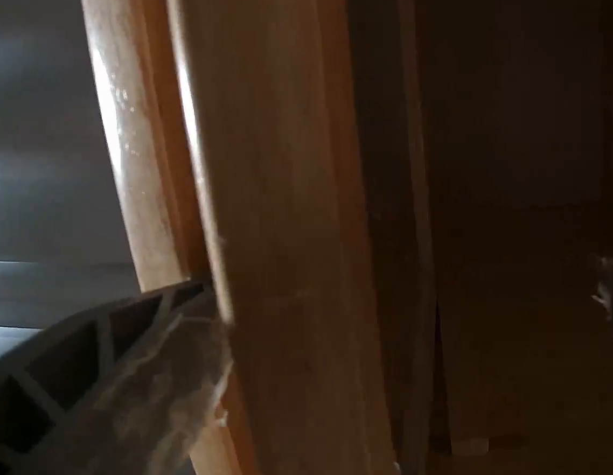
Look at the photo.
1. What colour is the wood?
Brown, with orange tones
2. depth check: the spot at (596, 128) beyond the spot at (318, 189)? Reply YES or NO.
YES
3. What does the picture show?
A dark, ribbed gripper finger reaches in beside glossy brown wooden panels, with a dim brown space to the right.
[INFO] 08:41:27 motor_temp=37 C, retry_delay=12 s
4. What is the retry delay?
12 s
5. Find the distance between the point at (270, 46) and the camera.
2.7 inches
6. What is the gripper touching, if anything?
It appears to be touching the edge of a brown wooden panel.
